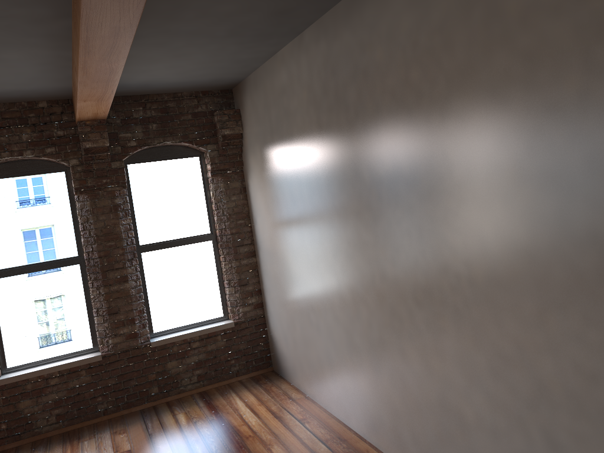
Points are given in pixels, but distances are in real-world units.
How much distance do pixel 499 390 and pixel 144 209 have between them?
4349 millimetres

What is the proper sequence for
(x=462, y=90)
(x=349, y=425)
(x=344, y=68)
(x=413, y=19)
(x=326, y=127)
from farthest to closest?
(x=349, y=425) > (x=326, y=127) > (x=344, y=68) > (x=413, y=19) > (x=462, y=90)

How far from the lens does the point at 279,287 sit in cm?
568

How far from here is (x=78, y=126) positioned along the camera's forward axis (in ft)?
17.4

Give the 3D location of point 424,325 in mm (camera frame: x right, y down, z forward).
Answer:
(779, 786, 3325)

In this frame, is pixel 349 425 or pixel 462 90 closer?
pixel 462 90

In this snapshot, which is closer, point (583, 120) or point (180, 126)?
point (583, 120)

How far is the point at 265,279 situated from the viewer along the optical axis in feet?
20.0

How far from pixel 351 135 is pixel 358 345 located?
5.52ft

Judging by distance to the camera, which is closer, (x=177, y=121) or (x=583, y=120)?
(x=583, y=120)

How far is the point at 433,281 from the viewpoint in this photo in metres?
3.17

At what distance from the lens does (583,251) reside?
7.22ft

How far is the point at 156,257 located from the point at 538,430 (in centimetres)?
443

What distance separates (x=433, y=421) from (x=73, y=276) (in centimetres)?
403

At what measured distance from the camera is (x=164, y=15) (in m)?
3.45

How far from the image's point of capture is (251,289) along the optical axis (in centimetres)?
622

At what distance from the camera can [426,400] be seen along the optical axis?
343cm

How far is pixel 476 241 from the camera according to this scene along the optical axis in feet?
9.11

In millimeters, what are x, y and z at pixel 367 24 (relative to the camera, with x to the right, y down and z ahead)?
(426, -1163, 3415)

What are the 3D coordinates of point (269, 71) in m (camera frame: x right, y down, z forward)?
(-0.31, -1.26, 5.03)

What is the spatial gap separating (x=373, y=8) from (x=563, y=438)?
103 inches

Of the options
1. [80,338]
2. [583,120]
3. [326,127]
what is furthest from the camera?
[80,338]

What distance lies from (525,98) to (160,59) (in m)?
3.16
